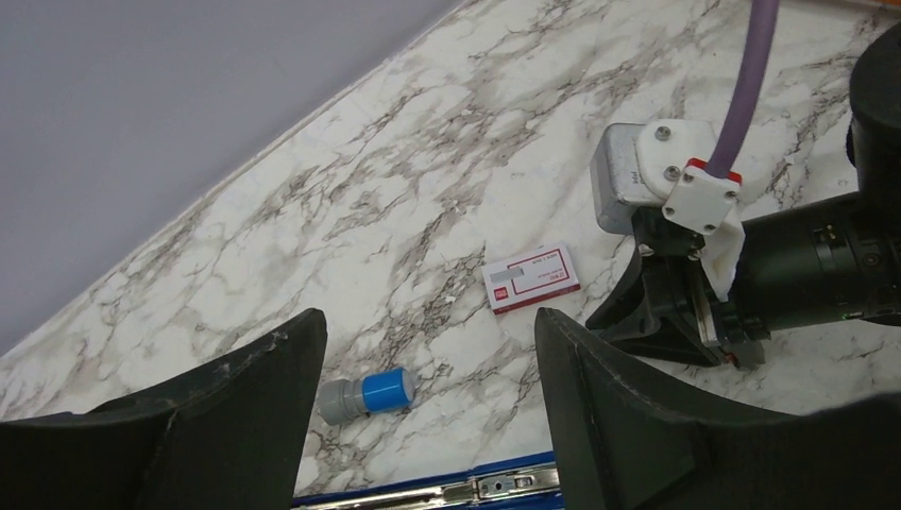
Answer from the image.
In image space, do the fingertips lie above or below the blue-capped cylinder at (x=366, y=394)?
above
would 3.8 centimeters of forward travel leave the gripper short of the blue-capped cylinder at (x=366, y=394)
yep
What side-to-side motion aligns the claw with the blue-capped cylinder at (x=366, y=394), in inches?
2.2 inches to the left
